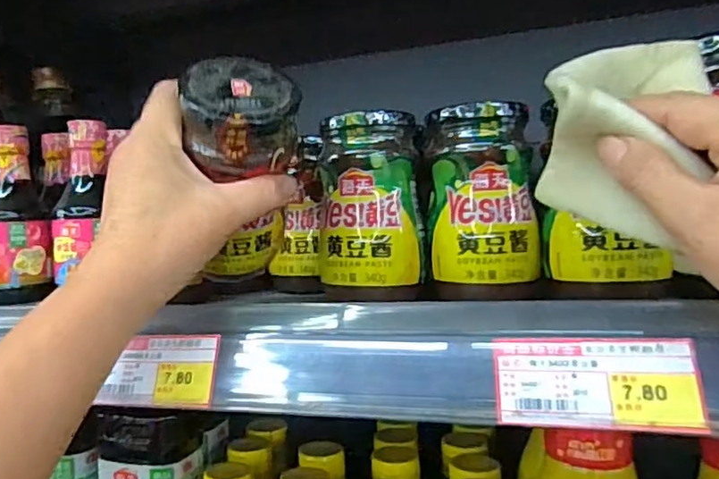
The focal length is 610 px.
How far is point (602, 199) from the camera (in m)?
0.250
